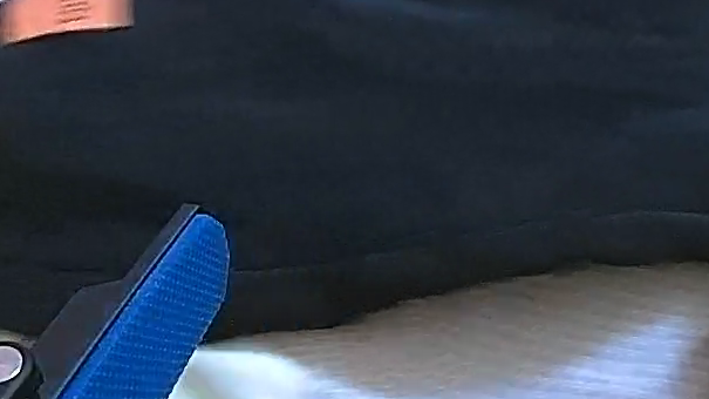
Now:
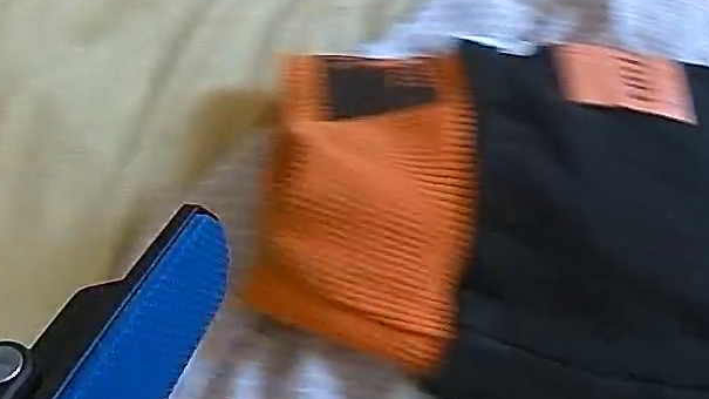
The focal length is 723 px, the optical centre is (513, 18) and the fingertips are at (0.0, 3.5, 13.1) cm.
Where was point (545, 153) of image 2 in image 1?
out of view
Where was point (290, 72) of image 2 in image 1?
out of view
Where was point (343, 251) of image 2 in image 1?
out of view
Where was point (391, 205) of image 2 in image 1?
out of view
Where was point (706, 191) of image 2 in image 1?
[139, 83]
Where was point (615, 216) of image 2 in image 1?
[35, 127]
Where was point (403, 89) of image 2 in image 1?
out of view
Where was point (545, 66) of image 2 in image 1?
out of view
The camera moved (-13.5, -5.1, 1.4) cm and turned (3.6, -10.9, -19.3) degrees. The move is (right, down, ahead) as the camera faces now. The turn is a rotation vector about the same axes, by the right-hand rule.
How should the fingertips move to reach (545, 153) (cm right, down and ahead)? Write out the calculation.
Same point in image 1: out of view, so can't triangulate
Depth ≈ 18.5 cm
Right of the camera = (x - centre x) × depth / focal length = (545 - 513) × 18.5 / 723 = 0.8 cm
Down from the camera = (y - centre y) × depth / focal length = (153 - 18) × 18.5 / 723 = 3.5 cm
From the fingertips = (right, down, depth) - fingertips = (0.8, 3.5, 18.5) - (0.0, 3.5, 13.1) = (0.8, 0.0, 5.4) cm
Between the fingers? no
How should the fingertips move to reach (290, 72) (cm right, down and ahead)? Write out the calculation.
Same point in image 1: out of view, so can't triangulate
Depth ≈ 18.4 cm
Right of the camera ≈ -5.9 cm
Down from the camera ≈ 1.4 cm
From the fingertips = (right, down, depth) - fingertips = (-5.9, 1.4, 18.4) - (0.0, 3.5, 13.1) = (-5.9, -2.1, 5.3) cm
Between the fingers? no
